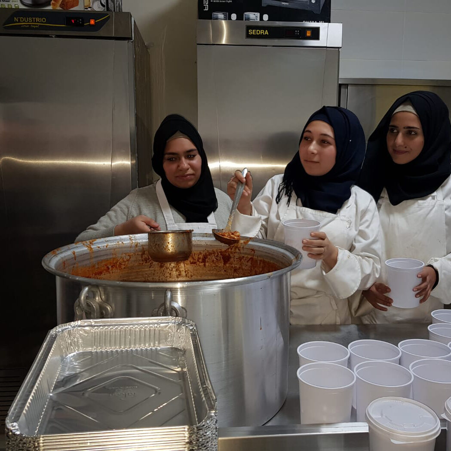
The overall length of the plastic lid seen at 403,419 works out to 0.4 feet.
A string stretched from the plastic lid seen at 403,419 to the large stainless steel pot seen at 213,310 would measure 1.4 feet.
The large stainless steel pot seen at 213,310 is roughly 1.9 feet across.
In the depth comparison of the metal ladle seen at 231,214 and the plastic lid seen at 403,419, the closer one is the plastic lid.
